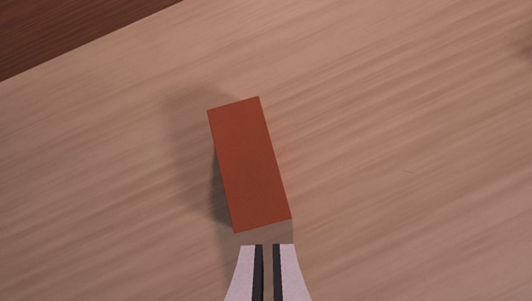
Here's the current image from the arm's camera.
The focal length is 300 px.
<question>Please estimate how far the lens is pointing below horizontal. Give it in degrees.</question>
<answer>76°</answer>
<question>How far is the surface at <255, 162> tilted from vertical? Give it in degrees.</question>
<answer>90°</answer>
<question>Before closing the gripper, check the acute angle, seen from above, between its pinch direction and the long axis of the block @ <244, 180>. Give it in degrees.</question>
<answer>77°</answer>
